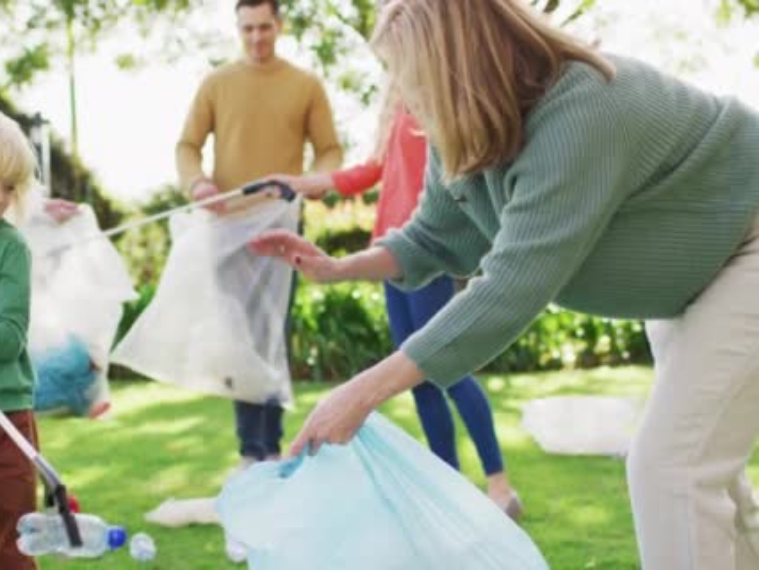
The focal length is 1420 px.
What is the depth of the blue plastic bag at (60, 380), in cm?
409.0
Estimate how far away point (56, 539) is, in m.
2.45
